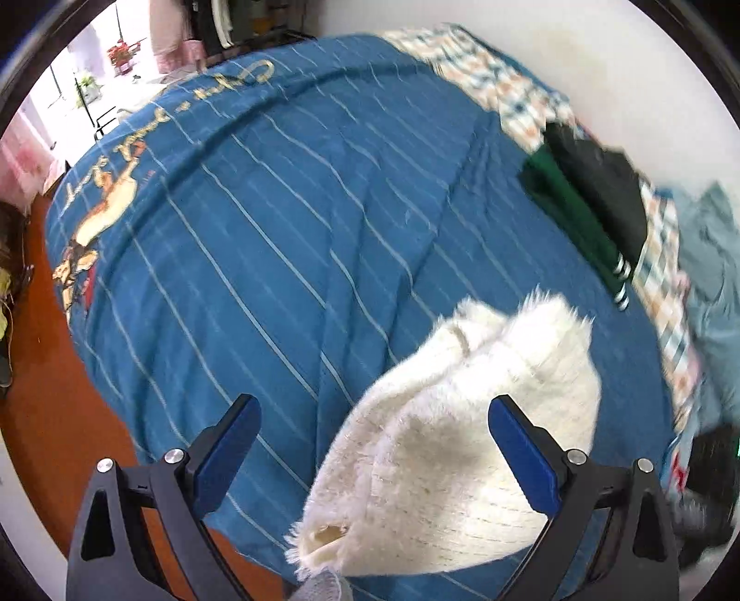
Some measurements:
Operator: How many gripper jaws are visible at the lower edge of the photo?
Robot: Two jaws.
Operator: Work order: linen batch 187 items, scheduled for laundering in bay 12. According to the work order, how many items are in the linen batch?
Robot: The linen batch contains 187 items.
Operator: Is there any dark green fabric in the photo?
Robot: Yes, there is.
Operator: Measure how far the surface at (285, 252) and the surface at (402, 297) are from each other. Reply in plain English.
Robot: As the crow flies, the surface at (285, 252) to the surface at (402, 297) is 124 millimetres.
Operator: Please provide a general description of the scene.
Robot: A bed with a blue striped cover fills most of a wide-angle view, with a cream fringed textile lying on it near the gripper. Dark folded fabric rests close to a checked cloth along the far side of the bed. A reddish-brown floor is visible on the left, and a bright area with pink fabric and hanging clothes appears at the upper left.
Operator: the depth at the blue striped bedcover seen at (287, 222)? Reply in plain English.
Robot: The range from the camera to the blue striped bedcover seen at (287, 222) is 278 millimetres.
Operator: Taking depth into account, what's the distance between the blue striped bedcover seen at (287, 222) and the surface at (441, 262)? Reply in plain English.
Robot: Measured point to point, the blue striped bedcover seen at (287, 222) and the surface at (441, 262) are 172 millimetres apart.
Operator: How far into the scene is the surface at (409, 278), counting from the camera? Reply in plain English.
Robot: Measured from the camera, the surface at (409, 278) is 289 millimetres away.
